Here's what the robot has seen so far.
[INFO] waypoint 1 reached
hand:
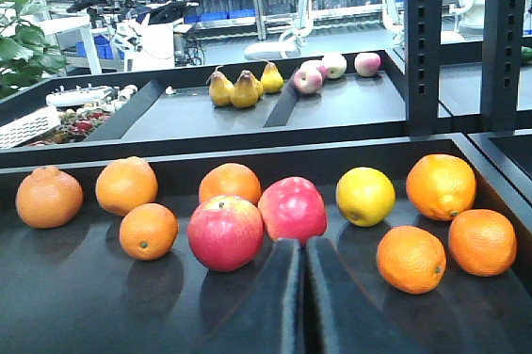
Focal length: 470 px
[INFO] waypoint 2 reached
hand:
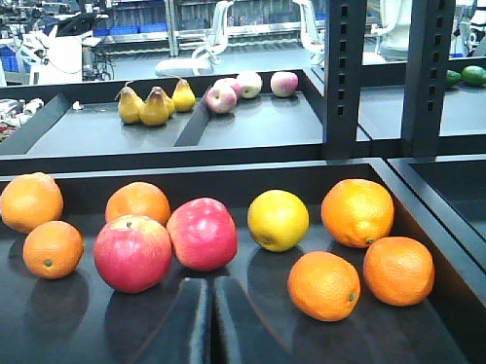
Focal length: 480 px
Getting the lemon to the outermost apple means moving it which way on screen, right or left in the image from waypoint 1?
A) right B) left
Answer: B
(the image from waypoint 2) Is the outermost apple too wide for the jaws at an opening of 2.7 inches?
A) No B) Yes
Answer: B
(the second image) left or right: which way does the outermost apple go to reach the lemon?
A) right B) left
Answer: A
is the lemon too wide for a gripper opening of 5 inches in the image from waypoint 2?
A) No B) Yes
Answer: A
